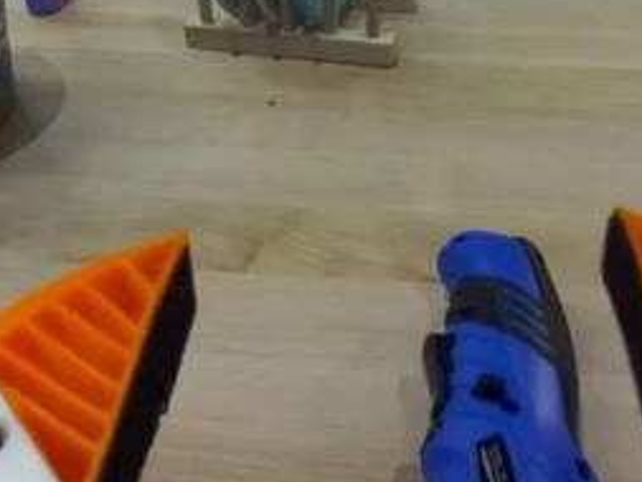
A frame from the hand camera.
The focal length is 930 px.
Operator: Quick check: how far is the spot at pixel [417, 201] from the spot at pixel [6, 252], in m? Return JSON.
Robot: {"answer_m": 0.190}
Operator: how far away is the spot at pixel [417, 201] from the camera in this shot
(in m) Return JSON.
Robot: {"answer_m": 0.442}
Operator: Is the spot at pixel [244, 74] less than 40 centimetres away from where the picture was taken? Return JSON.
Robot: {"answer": false}
